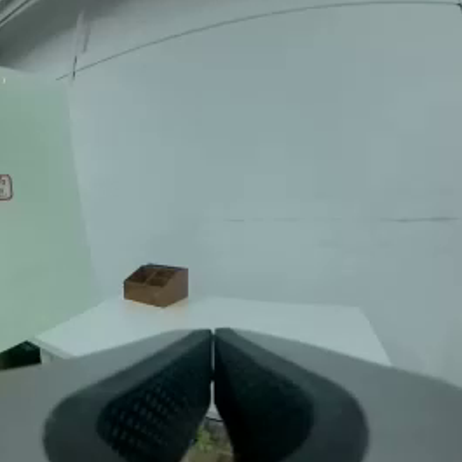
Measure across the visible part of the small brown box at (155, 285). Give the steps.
True span ≈ 23.9 cm
Edges: (124, 285), (187, 285)
Span in pixels = 187 - 124 = 63 px
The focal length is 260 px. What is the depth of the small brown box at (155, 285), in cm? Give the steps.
Distance from the camera = focal length · true span / span in pixels = 260 · 23.9 / 63 = 98.6 cm
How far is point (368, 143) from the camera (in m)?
1.01
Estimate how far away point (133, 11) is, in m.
1.62
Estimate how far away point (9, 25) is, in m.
2.33
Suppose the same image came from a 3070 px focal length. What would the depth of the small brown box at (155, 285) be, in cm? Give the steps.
Distance from the camera = focal length · true span / span in pixels = 3070 · 23.9 / 63 = 1164.7 cm
